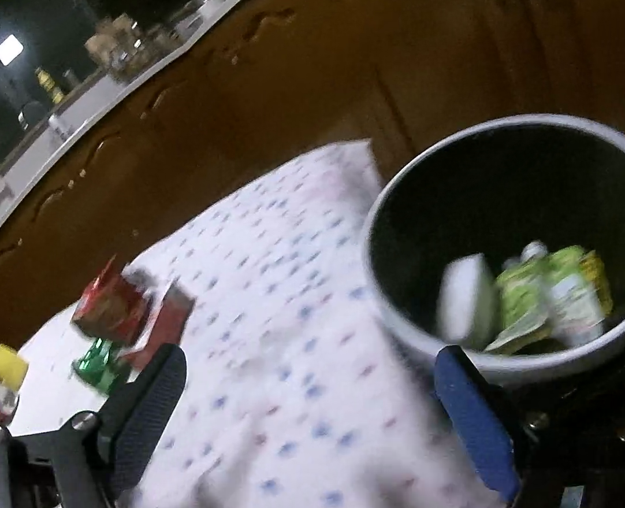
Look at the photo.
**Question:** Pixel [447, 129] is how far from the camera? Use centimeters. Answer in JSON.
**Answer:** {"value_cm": 67.7}

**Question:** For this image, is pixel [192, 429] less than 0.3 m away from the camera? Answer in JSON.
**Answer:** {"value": true}

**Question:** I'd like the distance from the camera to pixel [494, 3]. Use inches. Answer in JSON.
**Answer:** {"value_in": 14.7}

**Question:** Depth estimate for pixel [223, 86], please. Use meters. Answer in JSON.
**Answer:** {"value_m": 1.336}

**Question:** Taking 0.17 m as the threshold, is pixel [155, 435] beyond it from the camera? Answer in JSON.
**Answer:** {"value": false}

